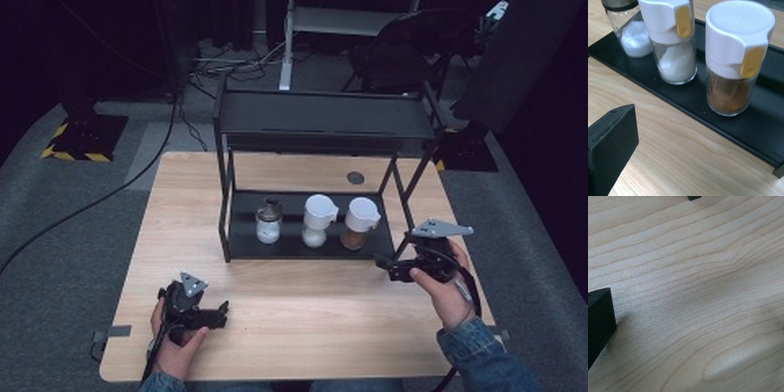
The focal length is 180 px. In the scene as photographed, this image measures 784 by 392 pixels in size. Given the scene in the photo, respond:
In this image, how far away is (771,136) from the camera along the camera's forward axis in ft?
0.709

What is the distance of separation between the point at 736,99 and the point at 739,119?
0.047 m

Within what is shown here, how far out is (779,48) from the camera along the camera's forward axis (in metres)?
0.301

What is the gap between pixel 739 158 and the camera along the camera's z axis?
8.61 inches

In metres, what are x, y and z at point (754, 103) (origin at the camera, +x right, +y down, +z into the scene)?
(0.098, 0.008, 0.247)

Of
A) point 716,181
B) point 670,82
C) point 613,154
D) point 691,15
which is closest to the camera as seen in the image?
point 613,154

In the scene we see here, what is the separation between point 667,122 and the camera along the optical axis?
260 millimetres

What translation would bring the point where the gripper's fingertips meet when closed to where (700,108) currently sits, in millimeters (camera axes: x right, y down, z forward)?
(3, 6, 141)

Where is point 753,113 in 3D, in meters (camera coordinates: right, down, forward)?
(0.093, 0.022, 0.237)

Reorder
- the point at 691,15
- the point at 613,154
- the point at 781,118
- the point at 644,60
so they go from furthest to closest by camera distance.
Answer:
the point at 644,60, the point at 781,118, the point at 691,15, the point at 613,154

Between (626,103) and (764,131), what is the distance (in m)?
0.209

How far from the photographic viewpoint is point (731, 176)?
0.208 metres

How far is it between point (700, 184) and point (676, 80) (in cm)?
14.3

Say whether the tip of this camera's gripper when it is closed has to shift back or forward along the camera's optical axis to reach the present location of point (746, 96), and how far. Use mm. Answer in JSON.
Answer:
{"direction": "forward", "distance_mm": 90}

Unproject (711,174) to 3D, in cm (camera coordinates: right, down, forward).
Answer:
(3.2, 9.3, 21.3)

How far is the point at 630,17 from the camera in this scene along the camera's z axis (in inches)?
10.61

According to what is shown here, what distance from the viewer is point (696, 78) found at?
0.934ft

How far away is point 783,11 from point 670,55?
1.703 meters

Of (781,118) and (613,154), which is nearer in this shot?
(613,154)

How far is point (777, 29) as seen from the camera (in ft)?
1.181

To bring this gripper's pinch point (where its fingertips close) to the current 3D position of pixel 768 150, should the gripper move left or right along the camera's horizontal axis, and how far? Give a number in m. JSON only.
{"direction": "right", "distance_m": 0.081}

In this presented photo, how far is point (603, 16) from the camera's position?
0.453m

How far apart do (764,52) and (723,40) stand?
0.110ft

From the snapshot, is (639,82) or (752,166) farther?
(639,82)

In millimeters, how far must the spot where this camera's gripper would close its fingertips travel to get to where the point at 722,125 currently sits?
128

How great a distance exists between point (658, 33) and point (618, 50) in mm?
176

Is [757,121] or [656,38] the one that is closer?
[656,38]
